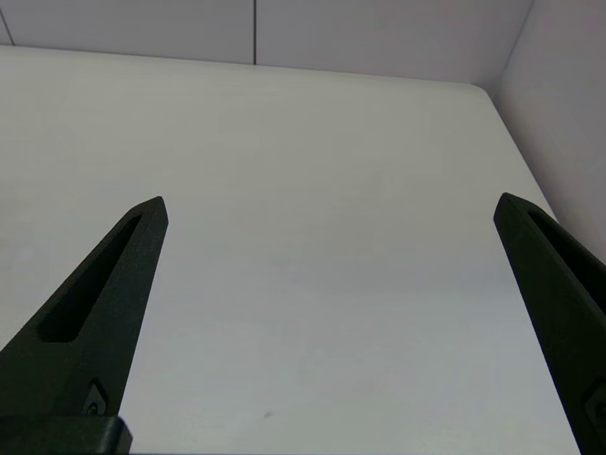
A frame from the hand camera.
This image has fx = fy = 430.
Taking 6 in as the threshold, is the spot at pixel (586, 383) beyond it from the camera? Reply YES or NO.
NO.
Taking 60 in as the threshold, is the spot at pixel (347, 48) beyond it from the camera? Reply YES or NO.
NO.
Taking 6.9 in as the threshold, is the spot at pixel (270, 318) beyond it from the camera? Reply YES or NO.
YES.
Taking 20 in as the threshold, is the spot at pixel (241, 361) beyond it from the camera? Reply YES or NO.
NO.
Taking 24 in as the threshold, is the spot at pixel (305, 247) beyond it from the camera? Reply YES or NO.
NO.
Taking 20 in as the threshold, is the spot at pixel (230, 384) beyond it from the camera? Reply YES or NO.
NO.
